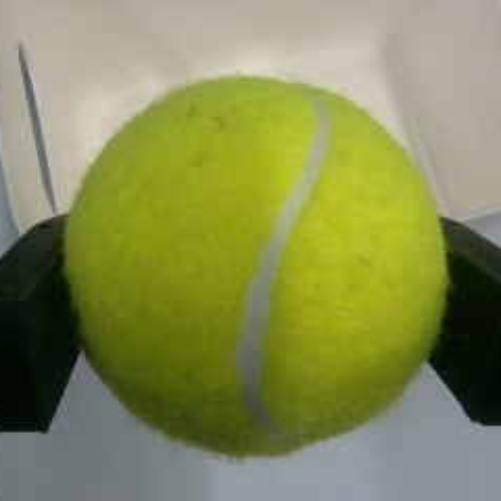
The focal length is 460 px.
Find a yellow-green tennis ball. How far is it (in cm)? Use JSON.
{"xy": [253, 268], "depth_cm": 6.0}
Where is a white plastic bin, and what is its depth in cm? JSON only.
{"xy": [445, 94], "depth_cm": 29.3}
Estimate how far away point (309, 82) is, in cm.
32.3
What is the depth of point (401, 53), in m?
0.32
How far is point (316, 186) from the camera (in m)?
0.06
